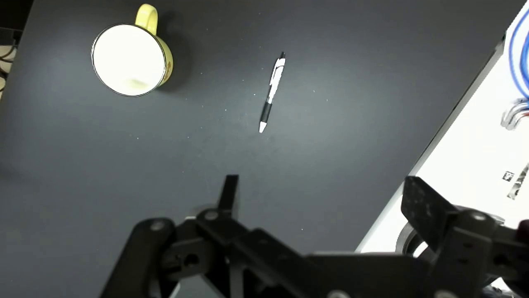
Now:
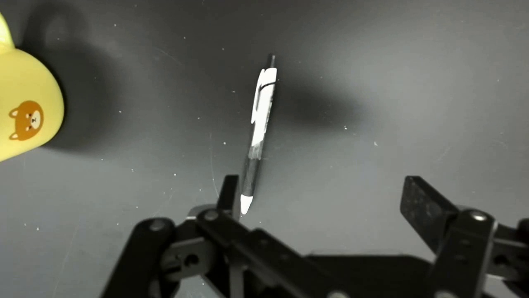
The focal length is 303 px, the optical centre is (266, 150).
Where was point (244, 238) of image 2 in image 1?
on the gripper
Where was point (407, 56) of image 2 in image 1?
[343, 59]
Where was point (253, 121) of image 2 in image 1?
[270, 84]
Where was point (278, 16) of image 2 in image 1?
[287, 34]
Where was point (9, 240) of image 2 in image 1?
[117, 145]
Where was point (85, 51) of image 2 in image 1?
[187, 39]
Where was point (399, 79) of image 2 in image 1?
[340, 69]
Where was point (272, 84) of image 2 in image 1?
[282, 66]
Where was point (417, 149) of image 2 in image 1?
[346, 104]
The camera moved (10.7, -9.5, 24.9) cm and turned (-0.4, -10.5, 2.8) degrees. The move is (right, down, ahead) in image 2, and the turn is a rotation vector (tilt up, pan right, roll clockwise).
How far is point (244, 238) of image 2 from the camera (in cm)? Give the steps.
Match in image 1: it moves with the camera, so can't triangulate
Depth by eye ≈ 9.4 cm
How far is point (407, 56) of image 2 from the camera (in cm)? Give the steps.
Match in image 1: (343, 59)
Lens distortion: small
With the camera's turn undone = (343, 59) rotated by (0.4, 10.5, -2.8) degrees = (401, 45)
Shift in y = 45 - 56 = -11 px
Pixels from centre = 45 - 150 = -105 px
Depth = (focal length * move down - pixels from centre * move ahead) / shift = (303 * (-9.5) - (-105) * 24.9) / (-11) = (-2878.5 - (-2614.5)) / (-11) = -264 / (-11) = 24.0 cm
